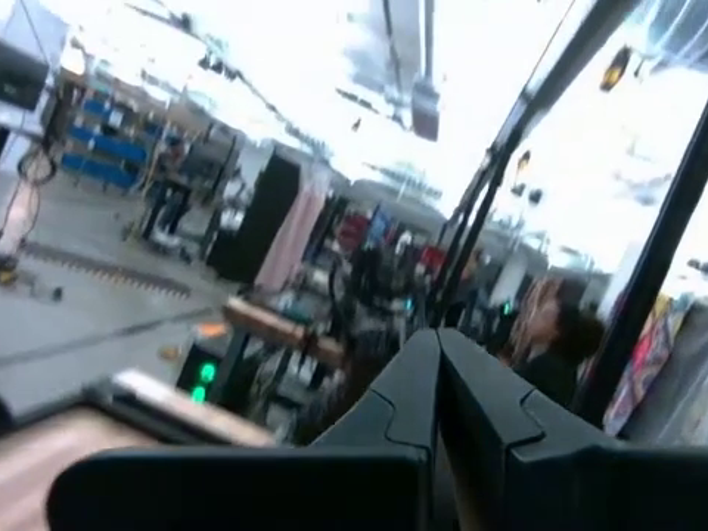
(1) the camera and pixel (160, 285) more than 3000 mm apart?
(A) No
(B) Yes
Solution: B
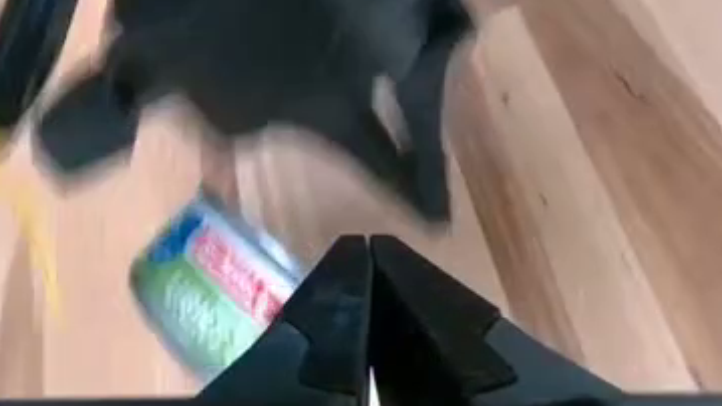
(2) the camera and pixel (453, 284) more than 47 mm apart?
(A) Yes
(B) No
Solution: A
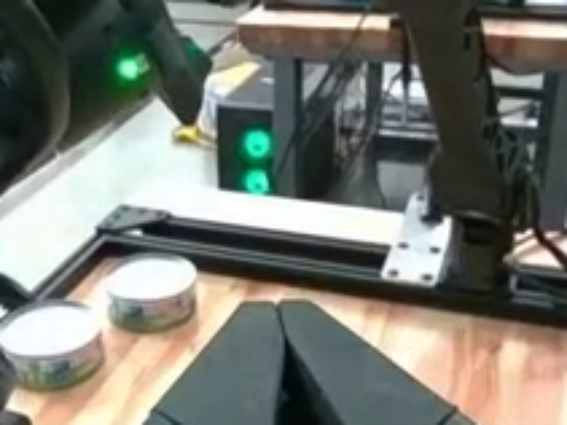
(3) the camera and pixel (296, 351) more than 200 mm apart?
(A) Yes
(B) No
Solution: B
